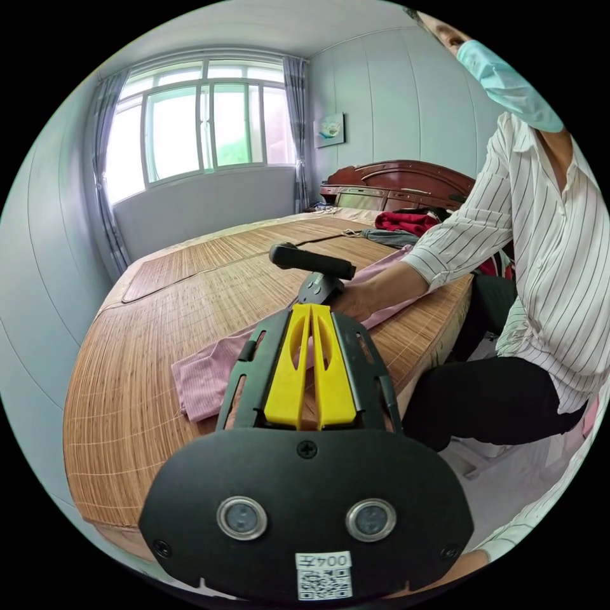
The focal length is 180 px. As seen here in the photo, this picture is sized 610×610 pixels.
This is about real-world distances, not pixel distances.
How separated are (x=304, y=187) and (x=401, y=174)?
6.533 feet

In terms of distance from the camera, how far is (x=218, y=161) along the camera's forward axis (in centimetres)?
216.0

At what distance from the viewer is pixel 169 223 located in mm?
2099

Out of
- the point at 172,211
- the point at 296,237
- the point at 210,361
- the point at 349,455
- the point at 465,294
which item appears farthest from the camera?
the point at 172,211

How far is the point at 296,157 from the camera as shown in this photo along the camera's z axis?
2774mm

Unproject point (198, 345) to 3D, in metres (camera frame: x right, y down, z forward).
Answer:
(-0.327, 0.105, 0.478)

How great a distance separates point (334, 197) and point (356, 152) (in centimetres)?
90.8

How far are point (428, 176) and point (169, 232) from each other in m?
3.75

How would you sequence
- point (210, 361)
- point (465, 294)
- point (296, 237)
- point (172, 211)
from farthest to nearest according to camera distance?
point (172, 211) → point (296, 237) → point (465, 294) → point (210, 361)

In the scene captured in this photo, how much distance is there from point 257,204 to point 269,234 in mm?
1924

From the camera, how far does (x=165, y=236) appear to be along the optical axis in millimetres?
2139

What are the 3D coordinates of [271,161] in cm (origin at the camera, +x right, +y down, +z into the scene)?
(-67.5, -286.4, 270.6)

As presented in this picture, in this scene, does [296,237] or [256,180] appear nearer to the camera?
[296,237]

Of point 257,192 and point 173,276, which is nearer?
point 173,276

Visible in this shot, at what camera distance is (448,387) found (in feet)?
1.03

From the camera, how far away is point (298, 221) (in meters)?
1.94

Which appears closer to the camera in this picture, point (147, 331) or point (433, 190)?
point (147, 331)

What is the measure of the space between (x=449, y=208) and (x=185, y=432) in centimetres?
257.4

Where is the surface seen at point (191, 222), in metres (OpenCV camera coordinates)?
(-1.837, -1.400, 2.306)

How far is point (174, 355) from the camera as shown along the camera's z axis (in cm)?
44.1

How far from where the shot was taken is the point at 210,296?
69.3cm

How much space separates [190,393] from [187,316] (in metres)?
0.36

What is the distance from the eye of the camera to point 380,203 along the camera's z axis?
206.4 cm
